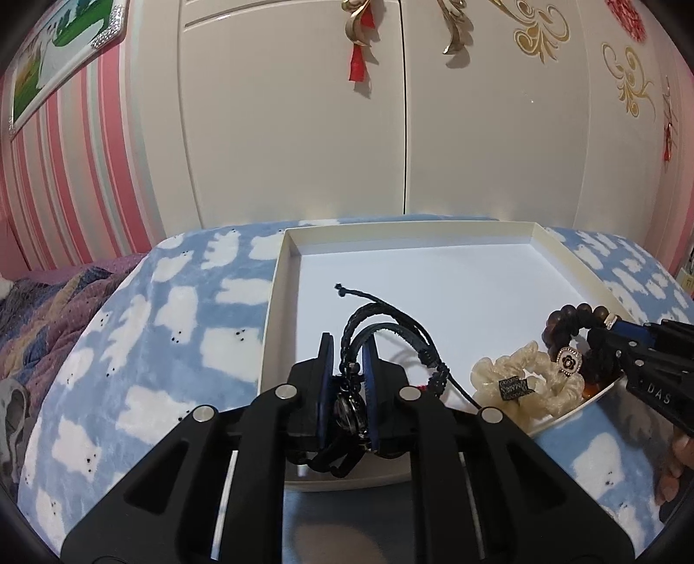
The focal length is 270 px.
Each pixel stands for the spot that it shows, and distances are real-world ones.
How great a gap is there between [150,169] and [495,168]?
0.54 meters

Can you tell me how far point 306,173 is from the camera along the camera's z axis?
34.6 centimetres

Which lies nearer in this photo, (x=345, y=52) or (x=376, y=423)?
(x=376, y=423)

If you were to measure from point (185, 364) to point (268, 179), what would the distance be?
270 millimetres

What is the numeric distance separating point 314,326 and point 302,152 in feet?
0.79

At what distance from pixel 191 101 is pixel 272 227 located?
229mm

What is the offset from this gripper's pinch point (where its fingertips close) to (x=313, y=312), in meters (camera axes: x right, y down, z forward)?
(-0.027, -0.005, 0.090)

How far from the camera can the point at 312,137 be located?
0.32m

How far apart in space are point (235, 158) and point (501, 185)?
0.40 meters

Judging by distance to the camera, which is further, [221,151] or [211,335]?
[221,151]

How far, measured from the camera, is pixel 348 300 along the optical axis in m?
0.23

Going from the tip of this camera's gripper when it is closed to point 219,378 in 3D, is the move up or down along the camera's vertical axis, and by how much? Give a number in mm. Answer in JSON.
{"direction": "down", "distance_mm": 36}

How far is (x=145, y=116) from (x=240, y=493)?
1.525 ft

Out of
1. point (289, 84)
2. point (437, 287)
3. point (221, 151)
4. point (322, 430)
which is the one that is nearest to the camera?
point (322, 430)

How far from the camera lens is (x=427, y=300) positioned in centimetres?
23.1

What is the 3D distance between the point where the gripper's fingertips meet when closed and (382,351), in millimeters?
64

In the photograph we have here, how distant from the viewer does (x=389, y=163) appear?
13.49 inches

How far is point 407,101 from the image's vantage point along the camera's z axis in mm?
294

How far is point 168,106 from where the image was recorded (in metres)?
0.26

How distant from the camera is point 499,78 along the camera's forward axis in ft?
0.85

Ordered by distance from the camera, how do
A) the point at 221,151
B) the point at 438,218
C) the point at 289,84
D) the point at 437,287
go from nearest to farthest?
the point at 437,287 < the point at 289,84 < the point at 221,151 < the point at 438,218

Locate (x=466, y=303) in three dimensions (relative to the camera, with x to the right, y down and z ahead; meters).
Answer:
(0.109, 0.024, 0.224)

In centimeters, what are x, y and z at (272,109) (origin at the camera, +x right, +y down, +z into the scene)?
(-9.8, -22.0, 29.2)

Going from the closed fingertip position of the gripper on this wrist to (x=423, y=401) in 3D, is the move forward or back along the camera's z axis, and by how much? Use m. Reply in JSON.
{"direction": "back", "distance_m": 0.058}

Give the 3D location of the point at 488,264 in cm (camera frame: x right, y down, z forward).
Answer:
(16.0, -1.4, 27.3)

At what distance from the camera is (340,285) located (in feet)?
0.80

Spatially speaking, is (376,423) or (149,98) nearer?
(376,423)
